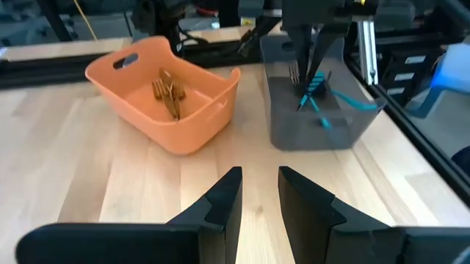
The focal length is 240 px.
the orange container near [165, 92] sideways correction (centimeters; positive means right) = -13.1
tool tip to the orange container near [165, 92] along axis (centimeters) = 30.0
